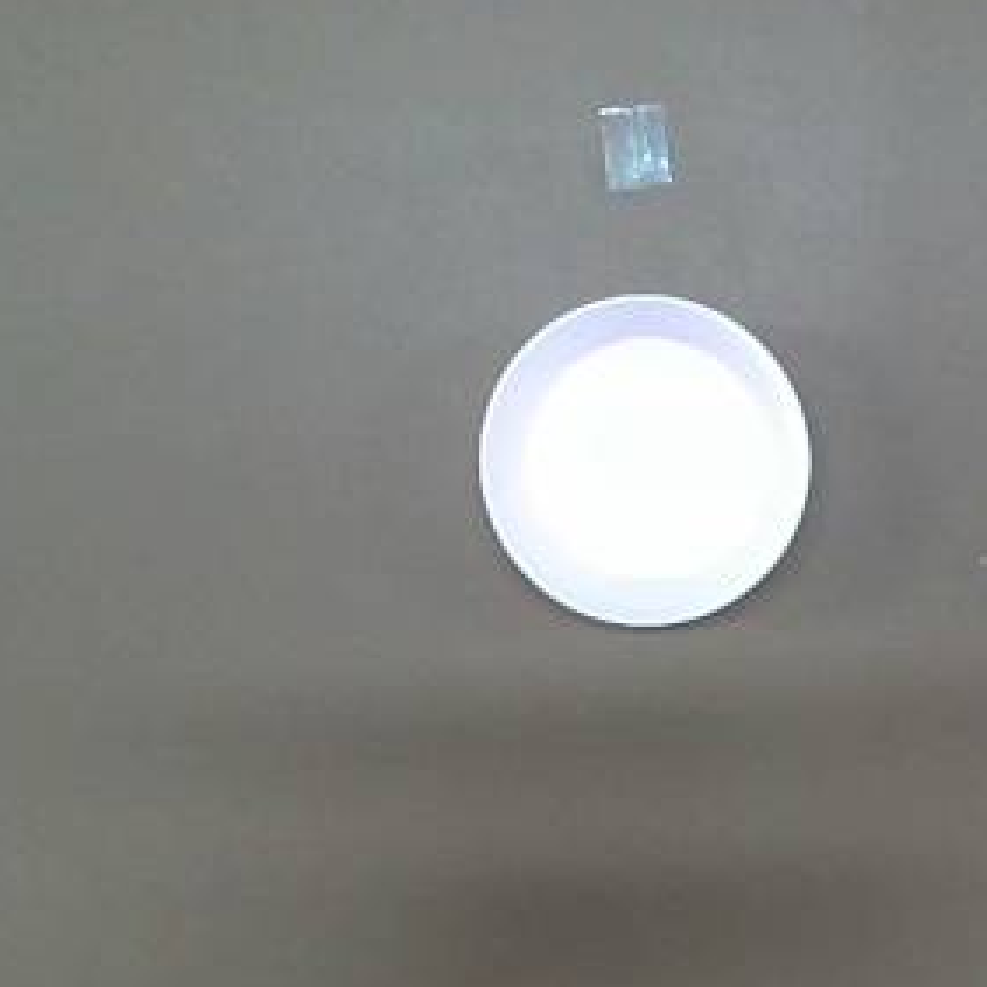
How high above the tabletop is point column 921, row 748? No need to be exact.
about 0 cm
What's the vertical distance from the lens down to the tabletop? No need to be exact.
about 54 cm
